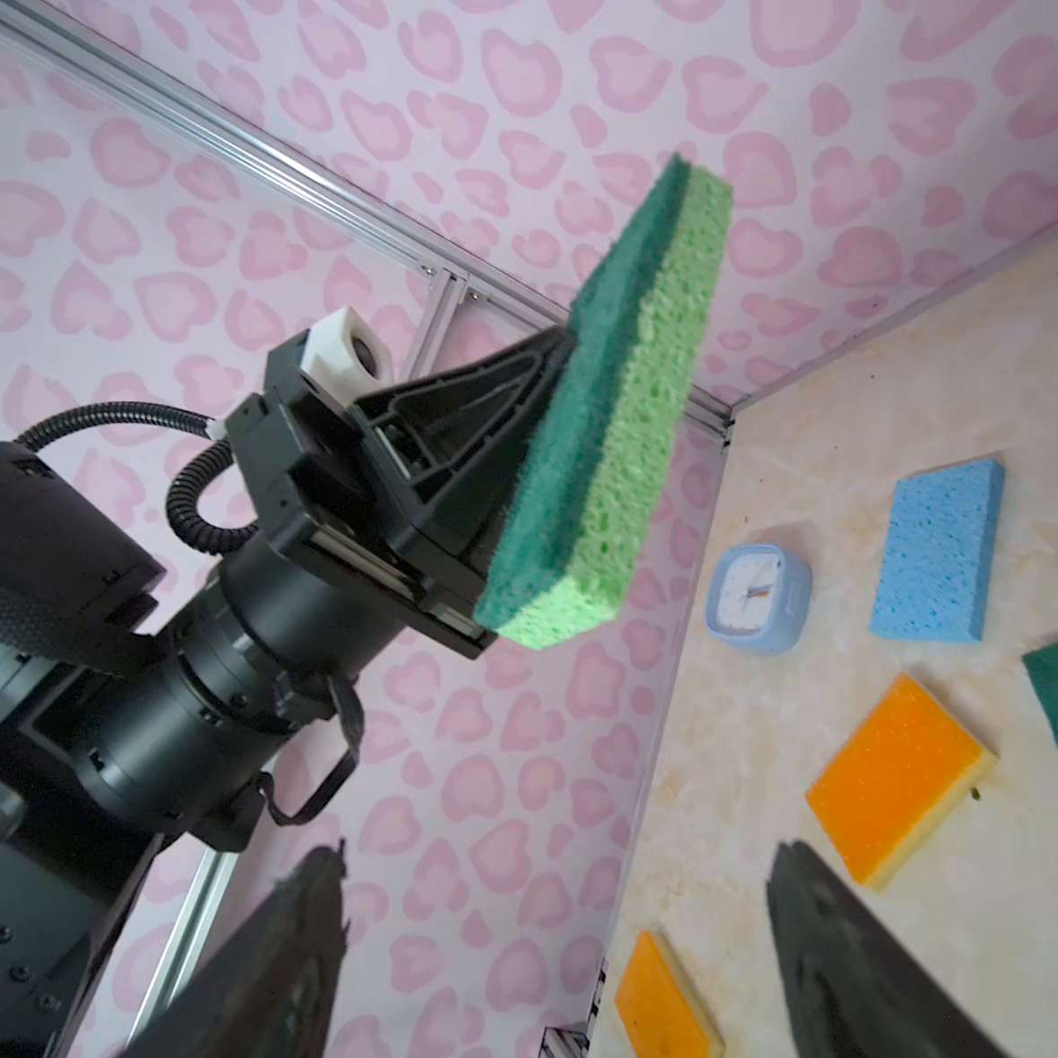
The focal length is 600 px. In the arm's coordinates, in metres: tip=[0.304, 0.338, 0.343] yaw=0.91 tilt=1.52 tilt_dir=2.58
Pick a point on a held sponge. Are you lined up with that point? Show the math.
Held sponge: pixel (614, 408)
Going straight down, the gripper lands: right of the image
Offset right in the image ≈ 0.046 m, after correcting for the viewing angle (in raw pixels, the point is left of the landing spot)
Offset up in the image ≈ 0.075 m
Image right, in the arm's axes = (cos(yaw), sin(yaw)) = (cos(0.91), sin(0.91)) = (0.614, 0.790)
Image up, in the arm's axes = (-sin(yaw), cos(yaw)) = (-0.790, 0.614)
Move = offset right × image right + offset up × image up = 0.046 × (0.614, 0.790) + 0.075 × (-0.790, 0.614) = (-0.031, 0.082) m
Goal = tip + move = (0.304, 0.338) + (-0.031, 0.082) = (0.273, 0.420) m
Distance to move = √((-0.031)² + 0.082²) = 0.088 m
Lined up (within 0.02 m)? 0.088 ≥ 0.02, so no
